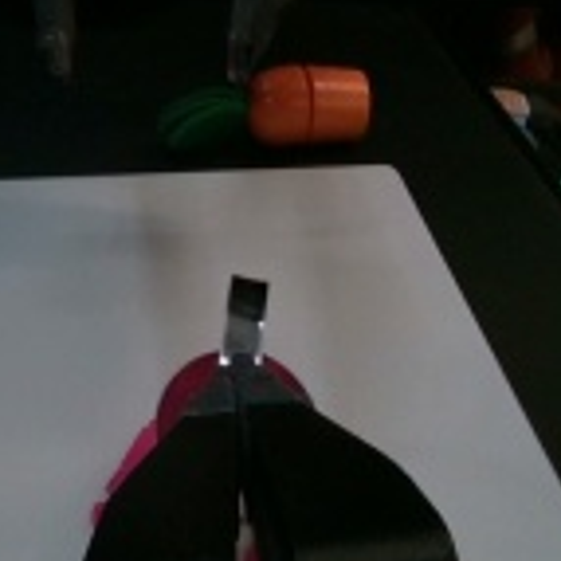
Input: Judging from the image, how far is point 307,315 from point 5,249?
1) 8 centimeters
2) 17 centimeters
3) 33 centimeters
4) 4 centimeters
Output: 2
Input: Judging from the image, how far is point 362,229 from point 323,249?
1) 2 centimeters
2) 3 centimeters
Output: 2
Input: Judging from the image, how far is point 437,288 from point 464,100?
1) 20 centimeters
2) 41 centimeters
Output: 1
